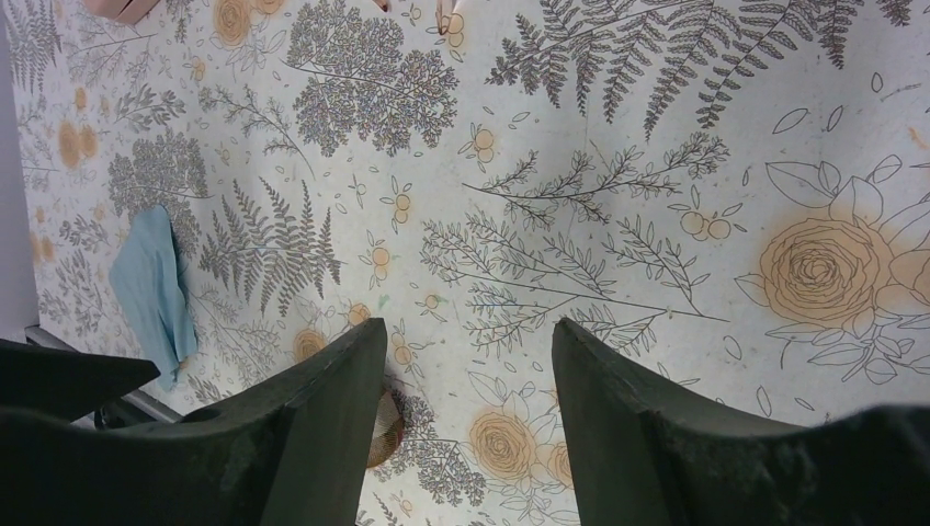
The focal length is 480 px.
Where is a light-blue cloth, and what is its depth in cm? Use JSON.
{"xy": [144, 273], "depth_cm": 42.3}
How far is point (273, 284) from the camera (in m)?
0.34
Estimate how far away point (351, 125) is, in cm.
27.9
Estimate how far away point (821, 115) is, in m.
0.17
